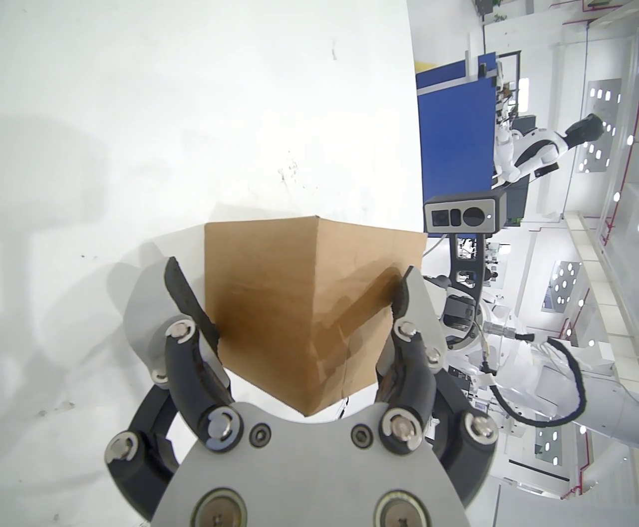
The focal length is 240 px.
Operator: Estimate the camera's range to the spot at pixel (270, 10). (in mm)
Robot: 152 mm
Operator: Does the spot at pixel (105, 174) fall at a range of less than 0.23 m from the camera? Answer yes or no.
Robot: Yes
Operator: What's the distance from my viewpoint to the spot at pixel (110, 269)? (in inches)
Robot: 3.9 in
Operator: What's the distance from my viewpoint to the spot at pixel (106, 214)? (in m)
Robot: 0.097 m
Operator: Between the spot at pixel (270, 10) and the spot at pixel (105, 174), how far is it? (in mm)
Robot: 161 mm
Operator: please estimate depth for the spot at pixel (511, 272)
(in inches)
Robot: 224.9 in
